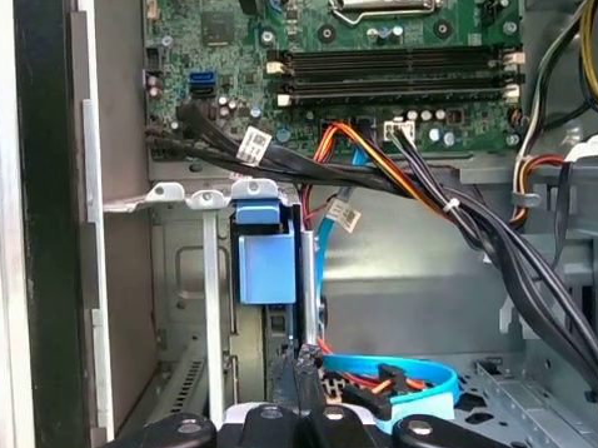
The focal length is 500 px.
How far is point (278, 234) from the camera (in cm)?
19.1
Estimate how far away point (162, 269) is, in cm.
34.6
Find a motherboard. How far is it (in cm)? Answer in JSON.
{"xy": [314, 3], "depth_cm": 32.4}
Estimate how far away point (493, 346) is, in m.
0.346
